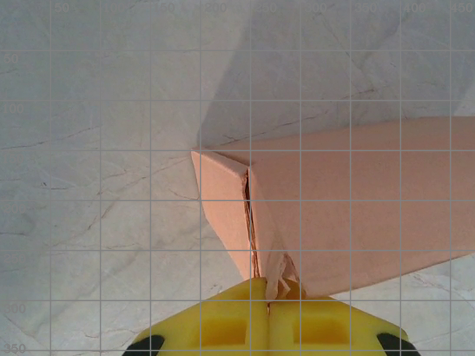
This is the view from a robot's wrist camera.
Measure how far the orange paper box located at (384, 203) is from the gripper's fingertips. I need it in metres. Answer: About 0.043m.
